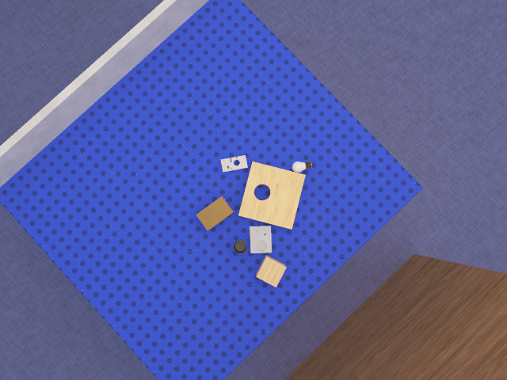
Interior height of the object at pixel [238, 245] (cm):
3.5 cm
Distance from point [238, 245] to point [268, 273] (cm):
11.1 cm
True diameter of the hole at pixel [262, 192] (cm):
4.2 cm
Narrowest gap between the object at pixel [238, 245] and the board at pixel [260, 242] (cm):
0.9 cm
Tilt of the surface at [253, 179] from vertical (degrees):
90 degrees
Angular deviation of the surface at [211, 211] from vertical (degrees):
90 degrees
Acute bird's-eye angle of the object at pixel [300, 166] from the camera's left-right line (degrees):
11 degrees
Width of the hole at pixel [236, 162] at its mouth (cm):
1.7 cm
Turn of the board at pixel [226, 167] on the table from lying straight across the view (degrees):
10 degrees
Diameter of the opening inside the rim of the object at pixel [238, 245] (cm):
3.2 cm
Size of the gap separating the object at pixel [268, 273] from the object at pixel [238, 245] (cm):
5.2 cm
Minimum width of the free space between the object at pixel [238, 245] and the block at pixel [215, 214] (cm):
6.3 cm
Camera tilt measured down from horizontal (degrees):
86 degrees
